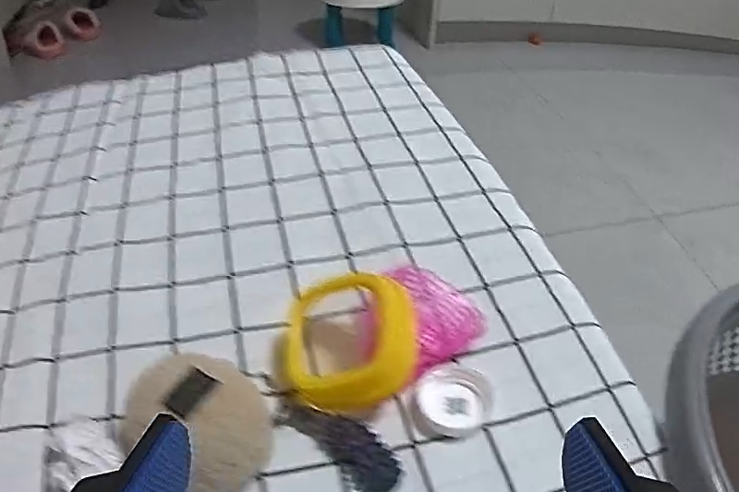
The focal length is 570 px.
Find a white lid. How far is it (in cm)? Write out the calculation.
Position in the image: (452, 399)
Opposite edges: (407, 402), (491, 402)
Apparent size = 491 − 407 = 84 px
True size ≈ 4.5 cm
Distance = focal length × true size ÷ apparent size = 570 × 4.5 ÷ 84 = 30.5 cm
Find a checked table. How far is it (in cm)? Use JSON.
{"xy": [99, 209], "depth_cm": 39.8}
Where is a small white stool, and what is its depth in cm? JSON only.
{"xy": [364, 2], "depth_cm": 151.5}
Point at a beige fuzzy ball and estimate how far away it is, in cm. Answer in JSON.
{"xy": [201, 422], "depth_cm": 23.7}
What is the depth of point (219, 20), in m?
1.888
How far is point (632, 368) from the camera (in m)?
0.854
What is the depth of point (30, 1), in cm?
188.7
